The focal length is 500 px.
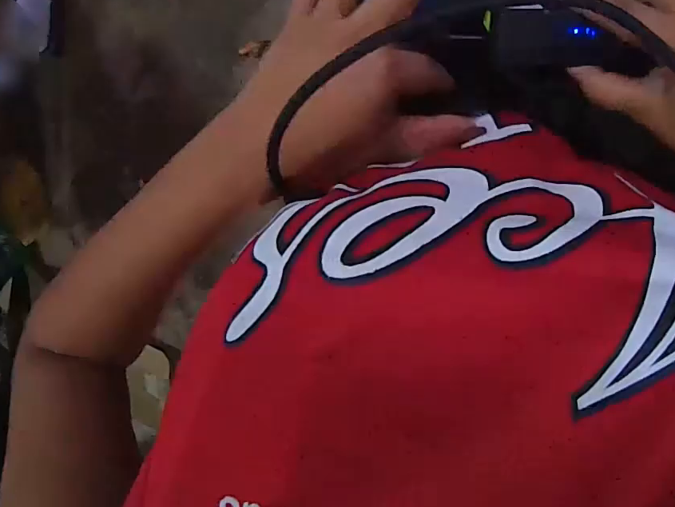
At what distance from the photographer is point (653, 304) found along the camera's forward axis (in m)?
0.13

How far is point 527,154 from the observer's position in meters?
0.21

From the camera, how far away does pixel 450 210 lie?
0.17 metres

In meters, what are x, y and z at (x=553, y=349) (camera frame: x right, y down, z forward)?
(0.060, 0.029, 0.131)

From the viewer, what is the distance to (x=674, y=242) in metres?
0.15

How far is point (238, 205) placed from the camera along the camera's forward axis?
0.24m

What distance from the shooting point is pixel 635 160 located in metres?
0.25

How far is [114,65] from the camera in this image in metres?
0.96

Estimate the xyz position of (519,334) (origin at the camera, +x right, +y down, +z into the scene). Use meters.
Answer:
(0.051, 0.024, 0.133)

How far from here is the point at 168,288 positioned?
0.25 meters

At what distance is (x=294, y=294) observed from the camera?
0.15 m

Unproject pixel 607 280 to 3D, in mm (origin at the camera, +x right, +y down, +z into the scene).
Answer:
(85, 11, 141)
